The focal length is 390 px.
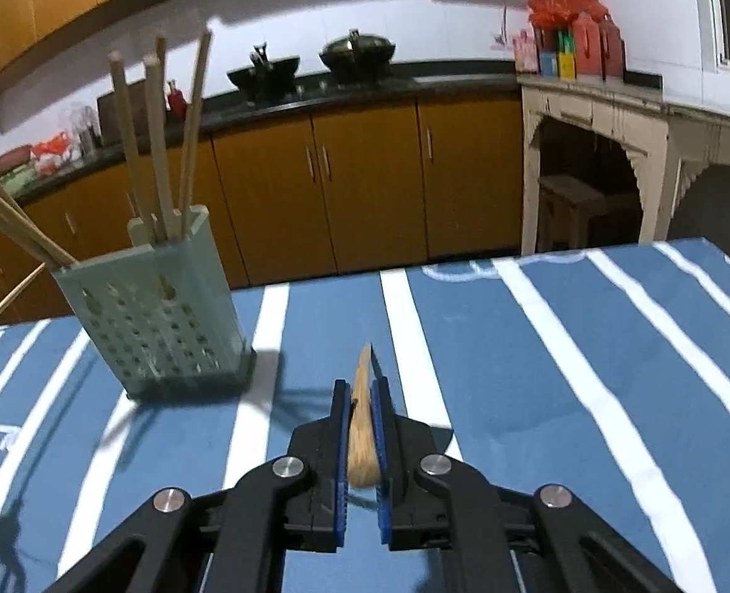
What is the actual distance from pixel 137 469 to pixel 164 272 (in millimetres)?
157

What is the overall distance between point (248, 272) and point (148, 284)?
55.30 inches

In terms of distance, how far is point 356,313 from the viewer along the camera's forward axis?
0.386 metres

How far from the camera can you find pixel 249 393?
308 millimetres

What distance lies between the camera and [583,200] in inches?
40.60

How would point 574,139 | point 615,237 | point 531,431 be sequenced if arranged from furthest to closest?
point 574,139 → point 615,237 → point 531,431

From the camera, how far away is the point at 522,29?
5.067ft

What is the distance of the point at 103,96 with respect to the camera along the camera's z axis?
1.529 m

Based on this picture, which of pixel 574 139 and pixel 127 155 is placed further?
pixel 574 139

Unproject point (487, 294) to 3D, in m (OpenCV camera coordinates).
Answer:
(0.128, -0.002, 0.389)

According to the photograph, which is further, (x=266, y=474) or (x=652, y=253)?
(x=652, y=253)

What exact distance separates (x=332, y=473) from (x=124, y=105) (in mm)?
196

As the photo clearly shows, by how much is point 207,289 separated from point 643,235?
2.941ft

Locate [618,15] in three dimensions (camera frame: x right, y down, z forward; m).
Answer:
(1.300, -1.426, 1.241)

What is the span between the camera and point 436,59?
164.6 cm

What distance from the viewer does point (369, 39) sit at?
1.294 meters

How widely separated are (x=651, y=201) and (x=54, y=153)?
264.8cm

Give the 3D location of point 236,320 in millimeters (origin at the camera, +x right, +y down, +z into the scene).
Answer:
(-110, 21, 320)

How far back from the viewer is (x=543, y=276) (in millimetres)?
405

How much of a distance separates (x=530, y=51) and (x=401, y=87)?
0.860 m

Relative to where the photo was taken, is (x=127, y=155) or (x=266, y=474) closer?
(x=266, y=474)

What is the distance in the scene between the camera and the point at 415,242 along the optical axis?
1.581 m

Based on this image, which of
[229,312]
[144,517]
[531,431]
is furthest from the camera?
[229,312]
